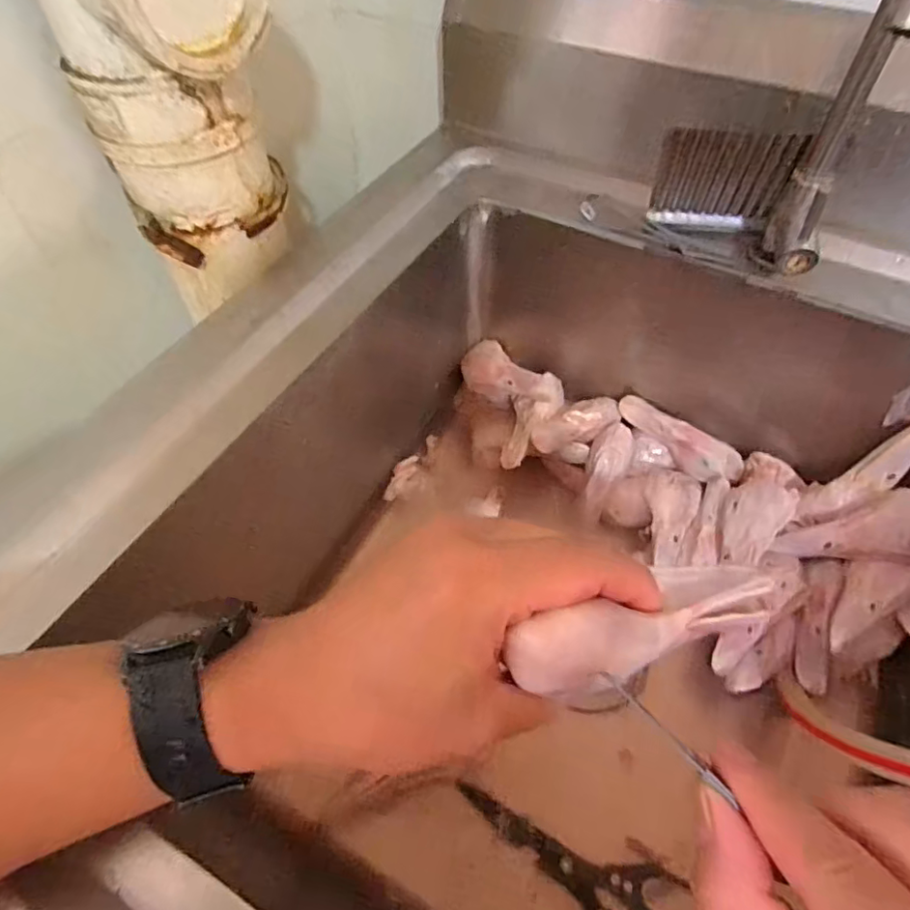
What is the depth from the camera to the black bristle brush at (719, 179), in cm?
43.8
